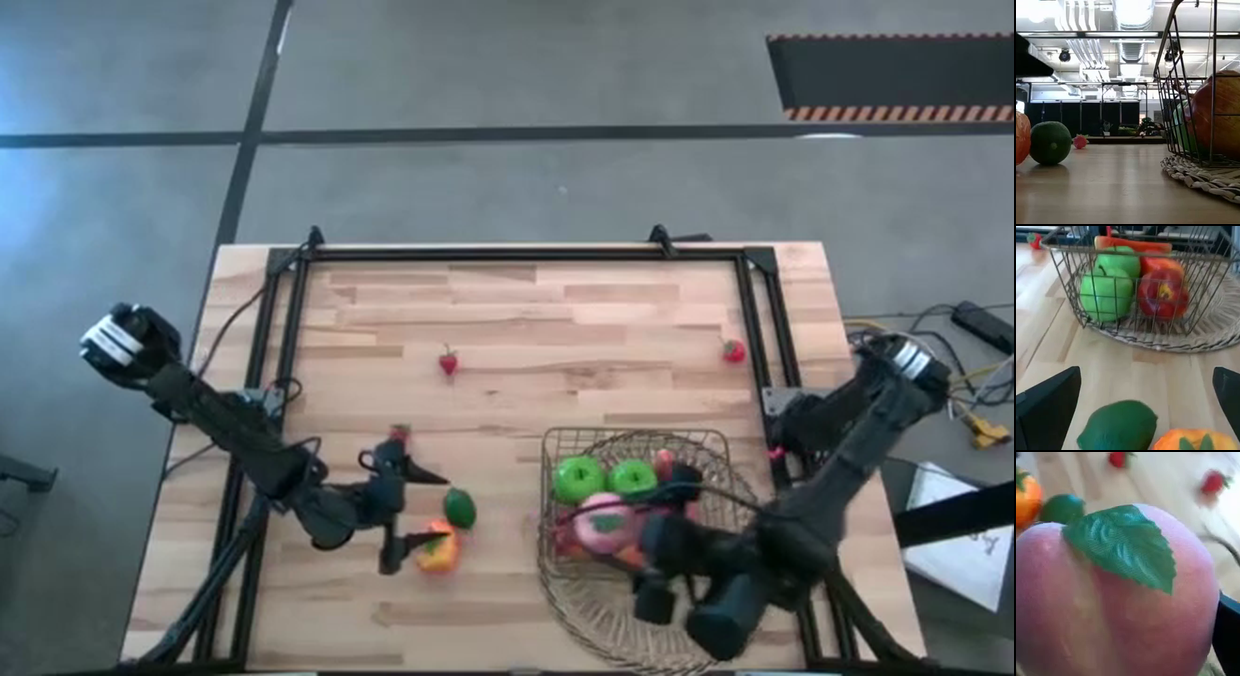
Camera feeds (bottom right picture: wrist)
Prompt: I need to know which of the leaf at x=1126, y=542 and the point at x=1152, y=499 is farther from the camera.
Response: point at x=1152, y=499

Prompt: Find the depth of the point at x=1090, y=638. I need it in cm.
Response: 7.8

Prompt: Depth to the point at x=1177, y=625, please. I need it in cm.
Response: 8.1

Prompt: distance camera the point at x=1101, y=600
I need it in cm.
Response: 7.9

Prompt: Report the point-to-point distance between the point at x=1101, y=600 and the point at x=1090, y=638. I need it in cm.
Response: 1.0

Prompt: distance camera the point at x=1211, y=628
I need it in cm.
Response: 9.2

